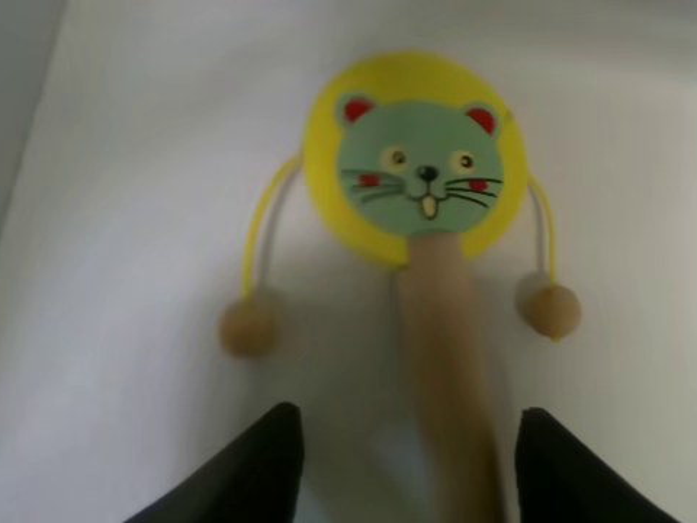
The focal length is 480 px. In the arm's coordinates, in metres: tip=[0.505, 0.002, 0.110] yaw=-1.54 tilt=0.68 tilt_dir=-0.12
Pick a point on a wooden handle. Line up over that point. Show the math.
Wooden handle: at (445, 362)
Going straight down, the gripper lands at: (406, 408)
Gap right in the picture ≈ 0.007 m
Gap up in the picture ≈ 0.011 m
Picture right, in the arm's axes = (cos(yaw), sin(yaw)) = (cos(-1.54), sin(-1.54)) = (0.031, -1.000)
Picture up, in the arm's axes = (-sin(yaw), cos(yaw)) = (1.000, 0.031)
Move = gap right * picture right + gap up * picture up = 0.007 * (0.031, -1.000) + 0.011 * (1.000, 0.031) = (0.011, -0.007) m
New position = tip + move = (0.505, 0.002) + (0.011, -0.007) = (0.516, -0.005) m
Length of the move = sqrt(0.011^2 + (-0.007)^2) = 0.013 m
Lined up already (within 0.02 m)? 0.013 < 0.02, so yes
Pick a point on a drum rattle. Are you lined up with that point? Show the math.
Drum rattle: at (421, 164)
Going straight down, the gripper lands at: (406, 408)
Gap right in the picture ≈ 0.001 m
Gap up in the picture ≈ 0.055 m
Picture right, in the arm's axes = (cos(yaw), sin(yaw)) = (cos(-1.54), sin(-1.54)) = (0.031, -1.000)
Picture up, in the arm's axes = (-sin(yaw), cos(yaw)) = (1.000, 0.031)
Move = gap right * picture right + gap up * picture up = 0.001 * (0.031, -1.000) + 0.055 * (1.000, 0.031) = (0.055, 0.001) m
New position = tip + move = (0.505, 0.002) + (0.055, 0.001) = (0.560, 0.003) m
Length of the move = sqrt(0.055^2 + 0.001^2) = 0.055 m
Lined up (within 0.02 m)? 0.055 >= 0.02, so no
